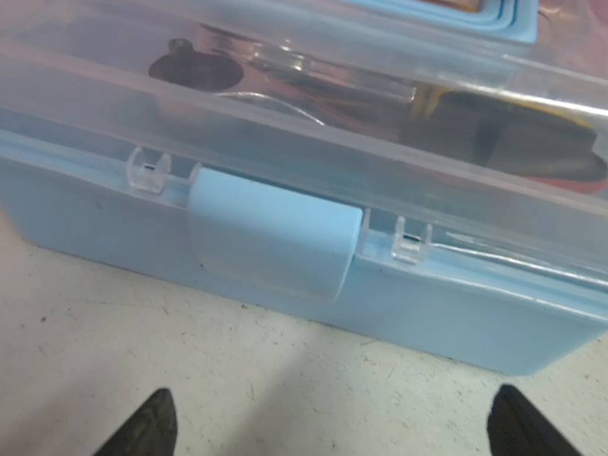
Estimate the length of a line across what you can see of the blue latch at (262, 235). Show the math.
Actual span: about 4.8 cm
Edge pixels: (187, 216), (352, 259)
Span in pixels = sqrt((352 - 187)^2 + (259 - 216)^2) = 171 px
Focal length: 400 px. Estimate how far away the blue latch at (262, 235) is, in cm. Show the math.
Depth = focal length * actual span / span in pixels = 400 * 4.8 / 171 = 11.2 cm
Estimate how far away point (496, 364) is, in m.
0.17
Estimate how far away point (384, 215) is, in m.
0.12
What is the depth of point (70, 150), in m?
0.12
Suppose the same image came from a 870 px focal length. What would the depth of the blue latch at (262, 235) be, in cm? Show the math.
Depth = focal length * actual span / span in pixels = 870 * 4.8 / 171 = 24.4 cm
